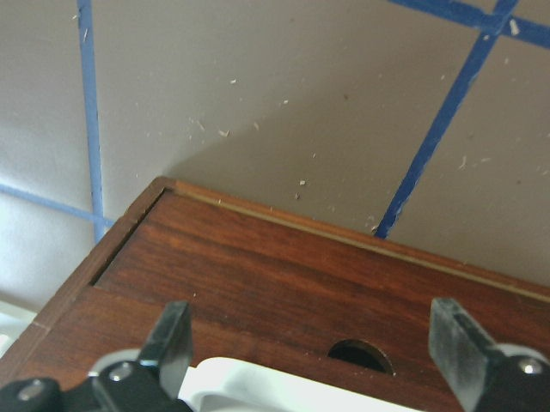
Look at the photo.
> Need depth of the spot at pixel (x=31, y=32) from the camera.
approx. 27.3 cm
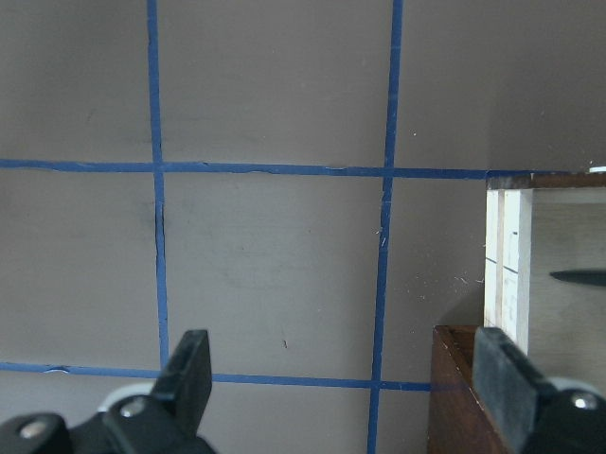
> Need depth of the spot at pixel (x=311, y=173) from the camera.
approx. 45.3 cm
